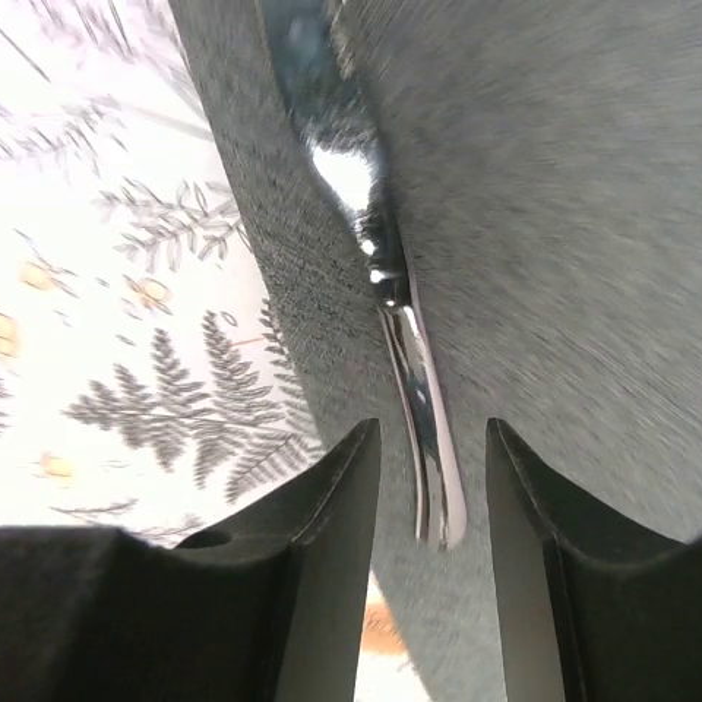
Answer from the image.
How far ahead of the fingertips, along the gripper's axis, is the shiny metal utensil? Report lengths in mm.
49 mm
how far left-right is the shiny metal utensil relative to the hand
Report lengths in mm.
Left: 24 mm
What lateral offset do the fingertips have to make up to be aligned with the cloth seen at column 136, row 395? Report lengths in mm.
Left: 98 mm
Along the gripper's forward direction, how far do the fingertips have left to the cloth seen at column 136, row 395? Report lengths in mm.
30 mm
